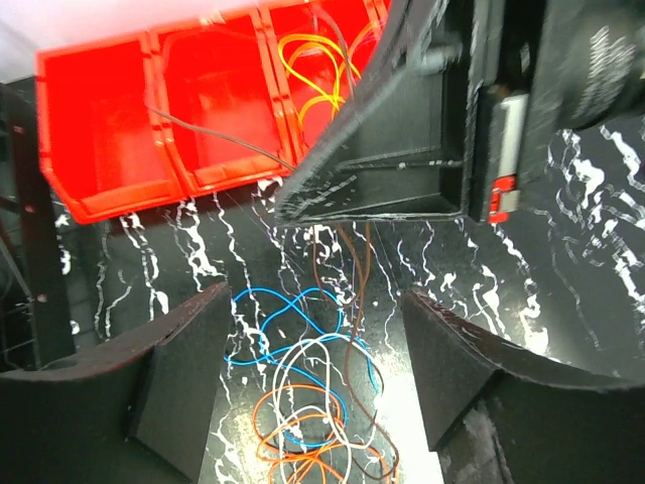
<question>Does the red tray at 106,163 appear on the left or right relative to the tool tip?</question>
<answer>left</answer>
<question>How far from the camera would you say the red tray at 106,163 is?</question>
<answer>457 millimetres</answer>
